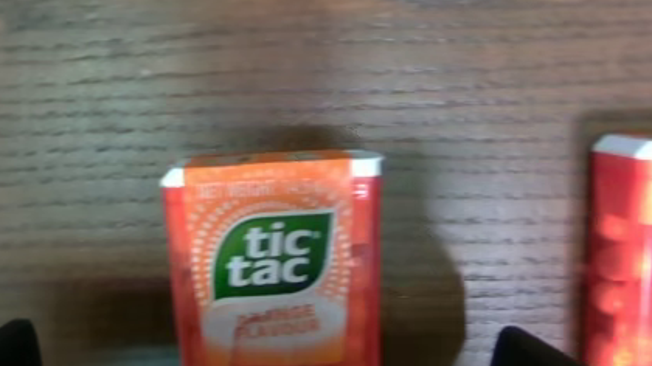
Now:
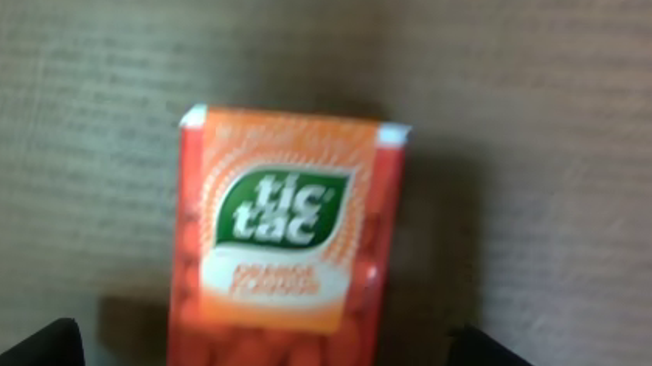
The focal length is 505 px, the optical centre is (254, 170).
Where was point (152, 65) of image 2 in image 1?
[560, 105]
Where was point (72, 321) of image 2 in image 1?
on the gripper
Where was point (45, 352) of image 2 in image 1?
on the gripper
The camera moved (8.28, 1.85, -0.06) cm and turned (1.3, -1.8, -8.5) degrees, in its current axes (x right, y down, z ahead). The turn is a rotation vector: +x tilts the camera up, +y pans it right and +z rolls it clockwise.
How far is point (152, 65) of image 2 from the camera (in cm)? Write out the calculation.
In image 1: (560, 105)
Lens distortion: small
Without the rotation = (560, 105) rotated by (-1.3, 1.8, 8.5) degrees = (587, 163)
Disparity in x = 587 - 152 = 435 px
Pixels from centre = 587 - 254 = 333 px
Depth = (focal length * move right - pixels from centre * move ahead) / disparity = (505 * 8.28 - 333 * (-0.06)) / 435 = (4181.4 - (-19.98)) / 435 = 4201.38 / 435 = 9.7 cm
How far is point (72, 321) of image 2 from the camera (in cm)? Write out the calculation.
In image 1: it moves with the camera, so can't triangulate
Depth ≈ 9.8 cm
